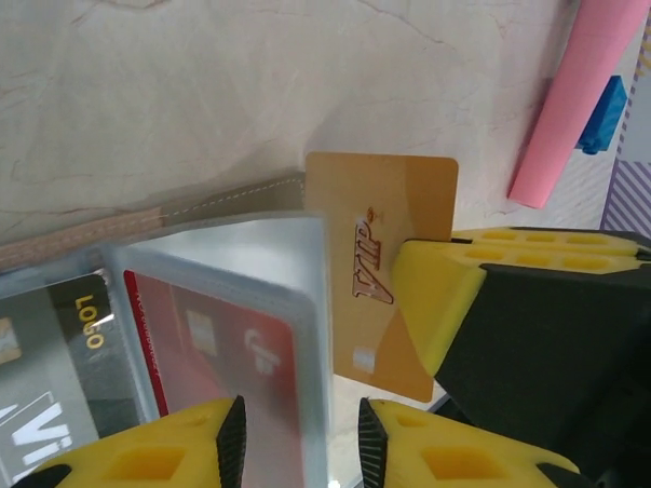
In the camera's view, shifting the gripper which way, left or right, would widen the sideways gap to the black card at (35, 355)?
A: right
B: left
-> A
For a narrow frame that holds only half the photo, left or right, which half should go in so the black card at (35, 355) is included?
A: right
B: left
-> B
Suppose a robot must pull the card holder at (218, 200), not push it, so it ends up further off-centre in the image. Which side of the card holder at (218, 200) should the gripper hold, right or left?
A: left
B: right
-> A
